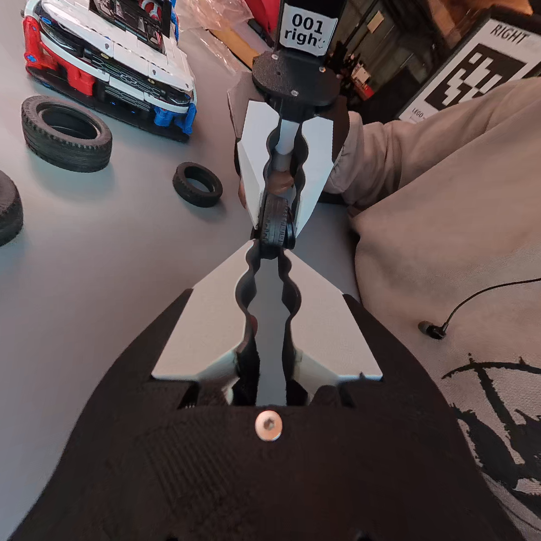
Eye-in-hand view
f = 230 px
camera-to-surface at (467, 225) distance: 0.225 m
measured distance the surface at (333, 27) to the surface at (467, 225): 0.209 m
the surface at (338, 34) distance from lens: 4.518 m
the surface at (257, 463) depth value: 0.045 m
